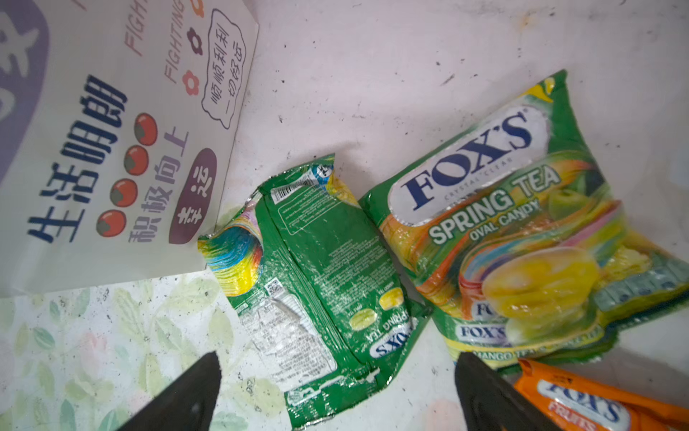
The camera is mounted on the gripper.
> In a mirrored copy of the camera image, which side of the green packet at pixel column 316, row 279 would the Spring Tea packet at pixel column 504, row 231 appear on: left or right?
left
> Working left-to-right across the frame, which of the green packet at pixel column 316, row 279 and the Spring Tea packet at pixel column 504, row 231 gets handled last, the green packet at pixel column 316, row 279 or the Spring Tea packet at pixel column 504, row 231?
the Spring Tea packet
